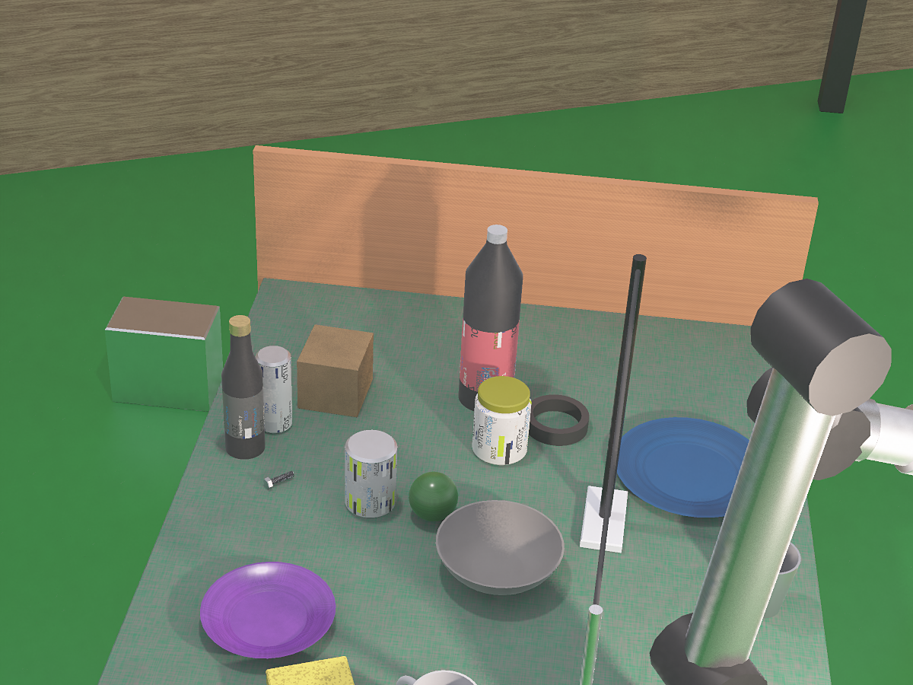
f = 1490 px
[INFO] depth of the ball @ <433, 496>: 2.1 m
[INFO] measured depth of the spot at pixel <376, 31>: 4.4 m
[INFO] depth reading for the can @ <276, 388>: 2.2 m
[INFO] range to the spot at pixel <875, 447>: 1.7 m
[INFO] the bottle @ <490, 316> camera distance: 2.3 m
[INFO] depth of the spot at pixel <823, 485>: 3.3 m
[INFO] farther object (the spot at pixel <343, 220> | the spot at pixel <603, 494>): the spot at pixel <343, 220>
